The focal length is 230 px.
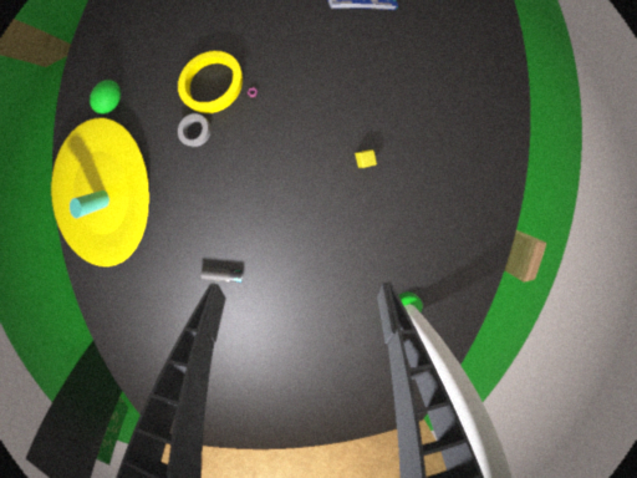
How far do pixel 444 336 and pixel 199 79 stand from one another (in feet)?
2.660

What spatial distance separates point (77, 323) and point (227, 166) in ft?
7.907

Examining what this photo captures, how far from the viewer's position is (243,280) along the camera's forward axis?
0.391m

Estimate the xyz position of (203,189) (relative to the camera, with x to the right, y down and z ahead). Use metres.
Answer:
(-0.180, -0.077, 0.330)

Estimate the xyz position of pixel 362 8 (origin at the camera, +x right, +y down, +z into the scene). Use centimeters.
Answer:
(7.9, -41.3, 26.7)

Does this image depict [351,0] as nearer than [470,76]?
Yes

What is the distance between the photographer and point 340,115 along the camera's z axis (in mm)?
333

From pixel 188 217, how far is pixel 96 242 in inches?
8.50

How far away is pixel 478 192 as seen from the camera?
0.429 metres

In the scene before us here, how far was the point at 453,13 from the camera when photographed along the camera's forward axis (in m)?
0.282

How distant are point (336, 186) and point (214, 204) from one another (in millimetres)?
197

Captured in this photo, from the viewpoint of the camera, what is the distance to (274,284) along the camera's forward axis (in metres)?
0.404

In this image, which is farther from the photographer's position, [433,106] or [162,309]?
[162,309]

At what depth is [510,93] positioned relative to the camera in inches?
14.42

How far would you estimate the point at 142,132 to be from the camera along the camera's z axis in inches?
10.88

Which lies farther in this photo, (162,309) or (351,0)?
(162,309)

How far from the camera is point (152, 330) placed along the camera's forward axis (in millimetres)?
387
